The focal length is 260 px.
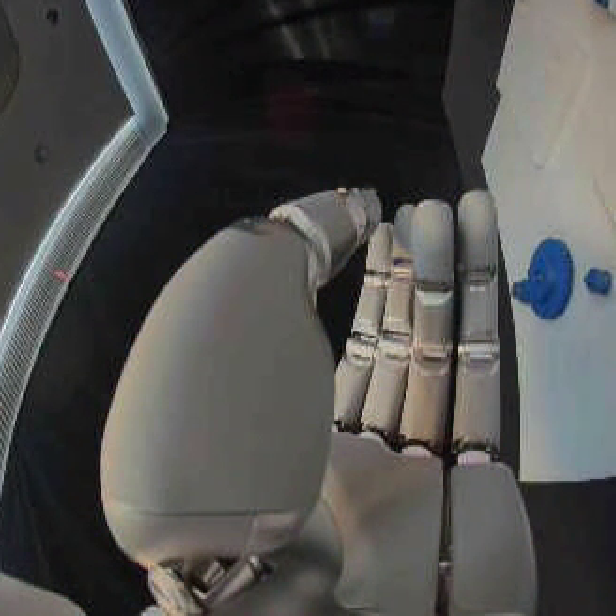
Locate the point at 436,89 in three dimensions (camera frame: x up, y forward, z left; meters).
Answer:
(0.705, 0.812, -0.529)

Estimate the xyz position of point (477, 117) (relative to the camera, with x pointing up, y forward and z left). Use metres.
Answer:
(0.277, 0.359, -0.317)

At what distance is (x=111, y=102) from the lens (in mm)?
974

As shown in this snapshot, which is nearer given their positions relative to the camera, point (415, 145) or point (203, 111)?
point (415, 145)

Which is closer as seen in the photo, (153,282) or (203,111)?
(153,282)

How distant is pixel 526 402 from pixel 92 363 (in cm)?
128.9

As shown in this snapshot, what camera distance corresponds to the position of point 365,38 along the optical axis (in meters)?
0.774

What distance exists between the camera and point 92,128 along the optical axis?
0.927 m

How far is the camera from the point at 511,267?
10.54 inches

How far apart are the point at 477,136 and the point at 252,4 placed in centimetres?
103.2

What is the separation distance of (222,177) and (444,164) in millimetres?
911

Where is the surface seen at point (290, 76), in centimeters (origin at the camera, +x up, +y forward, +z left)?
(84.7, 98.0, 8.3)

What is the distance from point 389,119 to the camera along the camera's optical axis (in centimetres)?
95.7

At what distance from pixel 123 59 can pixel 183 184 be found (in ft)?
2.588

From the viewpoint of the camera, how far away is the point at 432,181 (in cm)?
81.8

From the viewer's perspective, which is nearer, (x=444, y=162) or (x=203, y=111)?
(x=444, y=162)

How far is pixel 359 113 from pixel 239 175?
1.895 feet

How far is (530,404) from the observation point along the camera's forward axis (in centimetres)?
20.4

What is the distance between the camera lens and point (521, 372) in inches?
9.11

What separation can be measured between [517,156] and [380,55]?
872mm

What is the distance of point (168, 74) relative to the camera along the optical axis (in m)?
1.082
